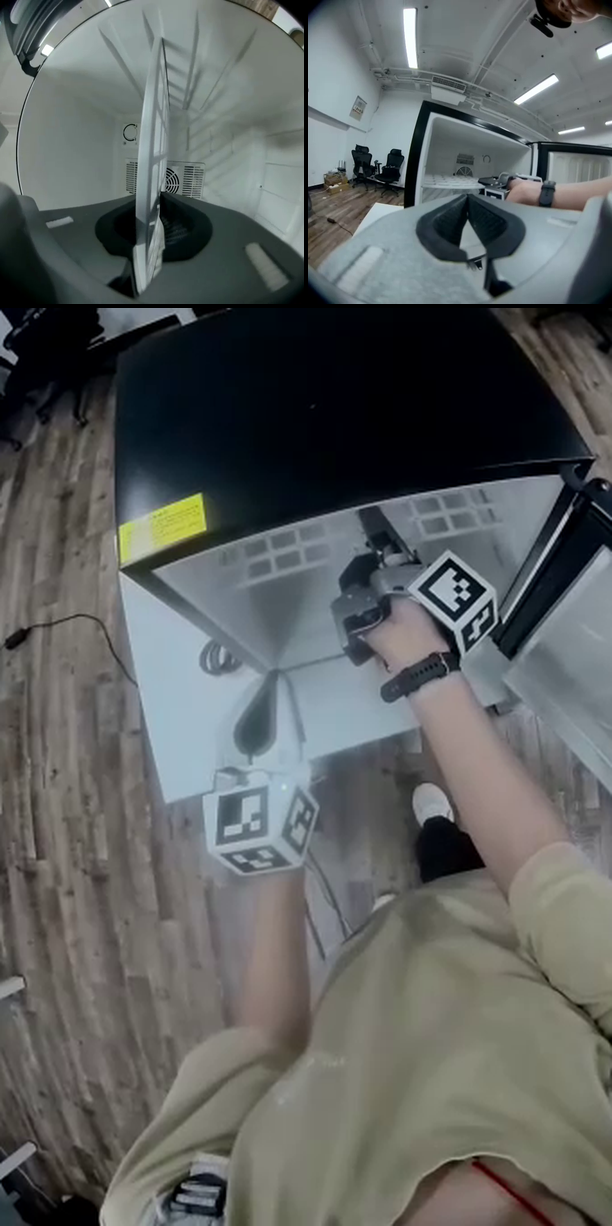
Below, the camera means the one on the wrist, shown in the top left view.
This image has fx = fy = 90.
Is it the fan seen at column 173, row 178 or the surface at column 105, row 217 that's farther from the camera?
=> the fan seen at column 173, row 178
between the surface at column 142, row 205 and the surface at column 173, row 139 which is further from camera
=> the surface at column 173, row 139
What's the distance from my viewpoint to the surface at column 124, row 128? A rough figure will do. Spell it out.
=> twenty-four centimetres
distance camera the surface at column 122, row 183
A rough figure will do. Spell it out.
=> twenty-four centimetres
Where along the depth axis is the surface at column 232, row 134, counting from the camera? A rough figure will do. Spell it out.
=> nineteen centimetres
How distant is the surface at column 173, row 139 from the fan seen at column 173, row 178? A rough figure will do. Spell it out.
=> nine centimetres
The surface at column 124, row 128 from the surface at column 135, row 114, distance? A rough figure will do. Spell it out.
=> five centimetres
